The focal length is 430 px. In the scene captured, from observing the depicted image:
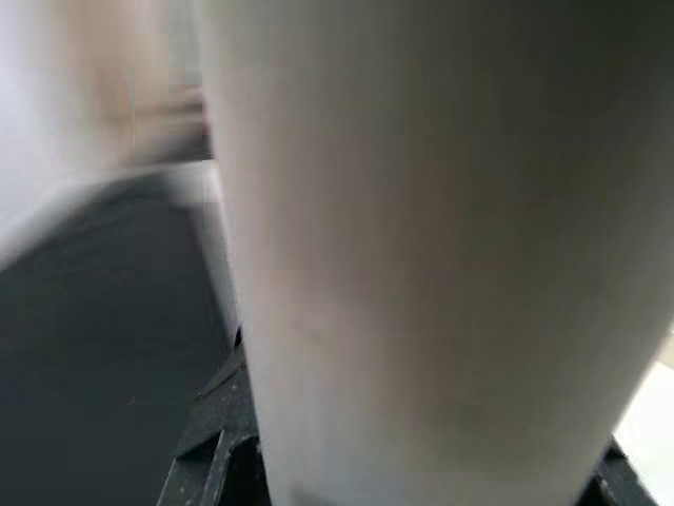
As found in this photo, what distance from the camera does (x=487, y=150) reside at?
0.142ft

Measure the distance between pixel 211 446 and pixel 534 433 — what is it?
45mm

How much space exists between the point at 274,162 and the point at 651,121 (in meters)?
0.039

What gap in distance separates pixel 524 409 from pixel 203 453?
0.044 m

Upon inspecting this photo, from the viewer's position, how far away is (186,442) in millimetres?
64

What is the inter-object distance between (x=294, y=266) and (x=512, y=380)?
0.030 meters

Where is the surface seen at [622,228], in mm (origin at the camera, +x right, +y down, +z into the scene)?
(30, -2, 46)

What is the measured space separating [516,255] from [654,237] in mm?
16

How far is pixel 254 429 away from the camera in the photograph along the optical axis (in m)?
0.062

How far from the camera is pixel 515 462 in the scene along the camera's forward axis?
0.193 ft

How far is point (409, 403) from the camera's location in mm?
55

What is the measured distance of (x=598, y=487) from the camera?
62mm

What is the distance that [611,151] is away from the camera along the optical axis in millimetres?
43

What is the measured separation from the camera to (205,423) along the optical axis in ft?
0.213

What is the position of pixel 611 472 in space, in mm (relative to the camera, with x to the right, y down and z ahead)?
(39, 32, 62)

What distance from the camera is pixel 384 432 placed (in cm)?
5.8

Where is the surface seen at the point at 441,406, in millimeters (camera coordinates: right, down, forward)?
(13, 20, 55)
